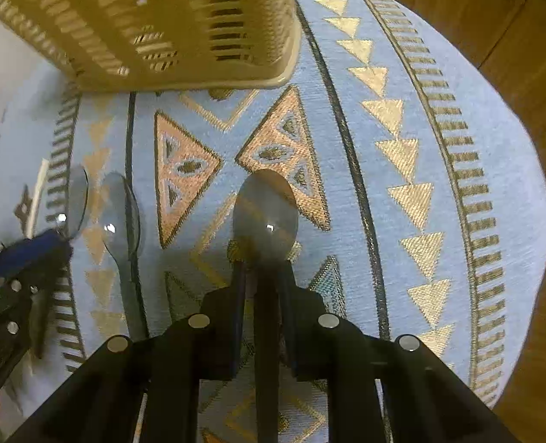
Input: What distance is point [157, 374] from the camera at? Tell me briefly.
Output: Depth: 58 mm.
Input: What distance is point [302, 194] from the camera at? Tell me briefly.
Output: Depth: 135 mm.
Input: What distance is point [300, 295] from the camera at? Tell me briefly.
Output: Depth: 100 mm.
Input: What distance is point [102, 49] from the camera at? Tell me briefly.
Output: Depth: 108 mm.
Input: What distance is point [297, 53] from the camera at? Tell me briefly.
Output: Depth: 145 mm.
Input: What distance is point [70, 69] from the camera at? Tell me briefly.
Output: Depth: 129 mm.
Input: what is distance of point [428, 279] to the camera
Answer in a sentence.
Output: It's 123 mm away.
